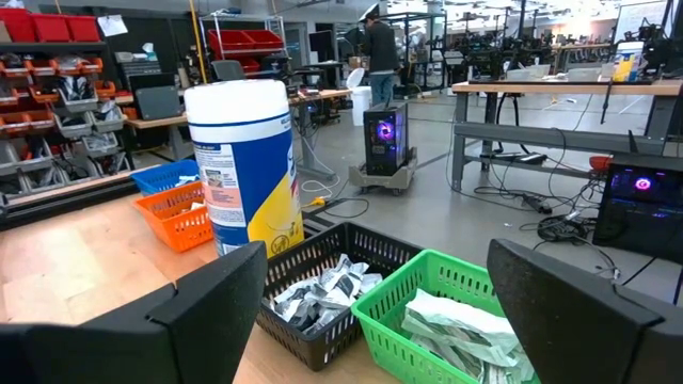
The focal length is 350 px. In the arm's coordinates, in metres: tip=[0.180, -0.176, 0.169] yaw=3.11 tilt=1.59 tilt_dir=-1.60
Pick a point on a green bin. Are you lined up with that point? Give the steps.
Green bin: pixel (449, 277)
Spot straight below the gripper: below the picture
Offset right in the picture ~ 0.077 m
Offset up in the picture ~ 0.176 m
Picture right, in the arm's axes = (cos(yaw), sin(yaw)) = (cos(3.11), sin(3.11)) = (-1.000, 0.032)
Picture up, in the arm's axes = (-sin(yaw), cos(yaw)) = (-0.032, -1.000)
Move = offset right * picture right + offset up * picture up = 0.077 * (-1.000, 0.032) + 0.176 * (-0.032, -1.000) = (-0.083, -0.174) m
Goal = tip + move = (0.180, -0.176) + (-0.083, -0.174) = (0.097, -0.350) m
Distance to move = sqrt((-0.083)**2 + (-0.174)**2) = 0.193 m
Lined up (within 0.02 m)? 0.193 >= 0.02, so no
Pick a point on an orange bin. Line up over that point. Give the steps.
Orange bin: pixel (181, 225)
Spot straight below the gripper: below the picture
Offset right in the picture ~ -0.228 m
Offset up in the picture ~ 0.306 m
Picture right, in the arm's axes = (cos(yaw), sin(yaw)) = (cos(3.11), sin(3.11)) = (-1.000, 0.032)
Picture up, in the arm's axes = (-sin(yaw), cos(yaw)) = (-0.032, -1.000)
Move = offset right * picture right + offset up * picture up = -0.228 * (-1.000, 0.032) + 0.306 * (-0.032, -1.000) = (0.218, -0.313) m
Goal = tip + move = (0.180, -0.176) + (0.218, -0.313) = (0.398, -0.489) m
Distance to move = sqrt(0.218**2 + (-0.313)**2) = 0.381 m
Lined up before the move (within 0.02 m)? 0.381 >= 0.02, so no
